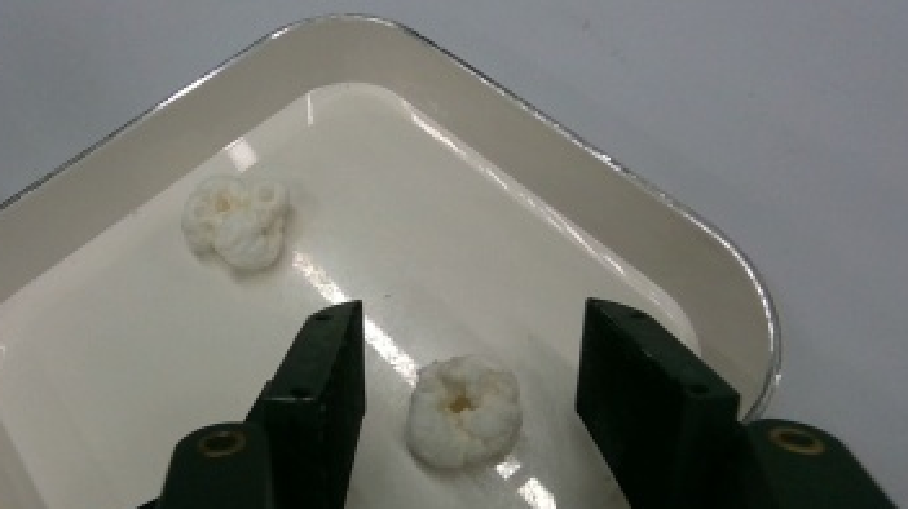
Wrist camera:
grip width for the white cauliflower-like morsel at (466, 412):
2.1 cm
